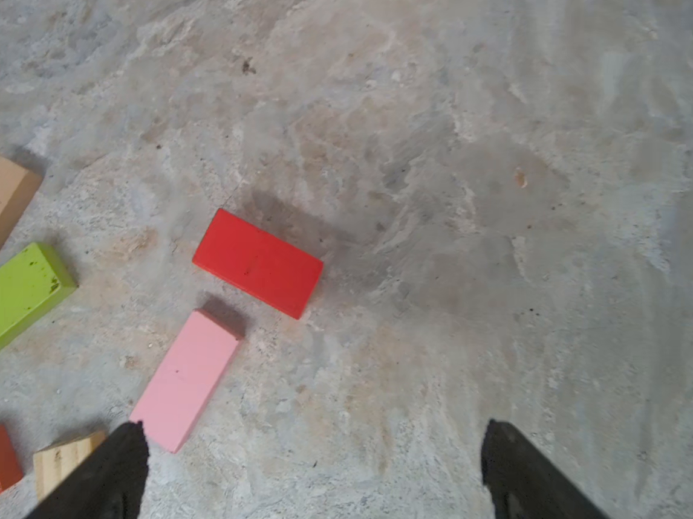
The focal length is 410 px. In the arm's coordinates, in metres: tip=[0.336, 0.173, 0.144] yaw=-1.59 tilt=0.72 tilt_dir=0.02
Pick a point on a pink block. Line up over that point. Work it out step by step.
Pink block: at (185, 380)
Spot straight below the gripper: (316, 374)
Offset right in the picture ≈ -0.066 m
Offset up in the picture ≈ -0.001 m
Picture right, in the arm's axes = (cos(yaw), sin(yaw)) = (cos(-1.59), sin(-1.59)) = (-0.019, -1.000)
Picture up, in the arm's axes = (-sin(yaw), cos(yaw)) = (1.000, -0.019)
Move = offset right · picture right + offset up · picture up = -0.066 · (-0.019, -1.000) + (-0.001) · (1.000, -0.019) = (0.000, 0.066) m
New position = tip + move = (0.336, 0.173) + (0.000, 0.066) = (0.336, 0.239) m
Length of the move = √(0.000² + 0.066²) = 0.066 m
Lined up before moving (within 0.02 m)? 0.066 ≥ 0.02, so no
